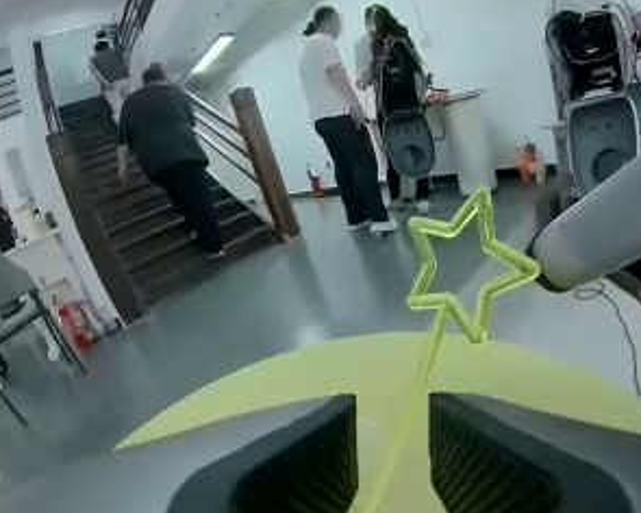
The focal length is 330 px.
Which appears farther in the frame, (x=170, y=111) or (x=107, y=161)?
(x=107, y=161)

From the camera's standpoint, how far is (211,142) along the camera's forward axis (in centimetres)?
327.3

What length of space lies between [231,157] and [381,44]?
5.957ft

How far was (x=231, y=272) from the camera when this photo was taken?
95.47 inches

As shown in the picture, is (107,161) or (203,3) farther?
(107,161)

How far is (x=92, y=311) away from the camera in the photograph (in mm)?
2040

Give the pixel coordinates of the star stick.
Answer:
(446, 316)

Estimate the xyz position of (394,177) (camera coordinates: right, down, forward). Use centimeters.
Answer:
(55.9, -61.7, 243.4)

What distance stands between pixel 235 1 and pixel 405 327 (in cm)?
387.0

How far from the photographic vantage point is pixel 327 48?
6.437 feet

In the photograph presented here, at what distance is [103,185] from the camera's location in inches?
122.84

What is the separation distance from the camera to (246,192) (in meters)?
3.407

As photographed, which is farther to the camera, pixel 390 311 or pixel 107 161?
pixel 107 161

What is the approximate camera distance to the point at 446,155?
2.578 metres

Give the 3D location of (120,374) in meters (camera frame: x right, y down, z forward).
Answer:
(-1.005, 0.582, 1.533)

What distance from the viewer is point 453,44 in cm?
218.2

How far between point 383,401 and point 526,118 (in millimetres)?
2557

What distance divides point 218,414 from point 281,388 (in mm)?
82
